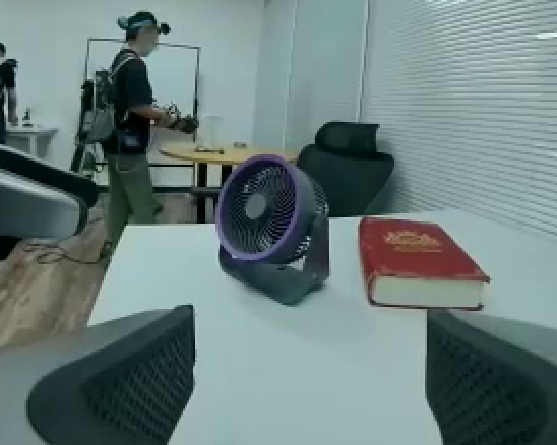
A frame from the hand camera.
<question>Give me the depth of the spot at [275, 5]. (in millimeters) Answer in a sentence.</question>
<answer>From the lens, the spot at [275, 5] is about 2754 millimeters away.</answer>
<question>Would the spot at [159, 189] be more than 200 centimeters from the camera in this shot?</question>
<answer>yes</answer>
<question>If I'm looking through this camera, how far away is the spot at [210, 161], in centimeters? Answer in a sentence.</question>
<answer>From where the picture was taken, the spot at [210, 161] is about 186.8 centimeters away.</answer>
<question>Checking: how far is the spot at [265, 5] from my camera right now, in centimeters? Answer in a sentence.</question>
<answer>In camera coordinates, the spot at [265, 5] has a depth of 311.8 centimeters.</answer>
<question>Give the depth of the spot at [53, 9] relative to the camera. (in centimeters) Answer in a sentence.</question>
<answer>The spot at [53, 9] sits 263.4 centimeters from the camera.</answer>
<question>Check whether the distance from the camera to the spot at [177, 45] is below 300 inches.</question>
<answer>yes</answer>
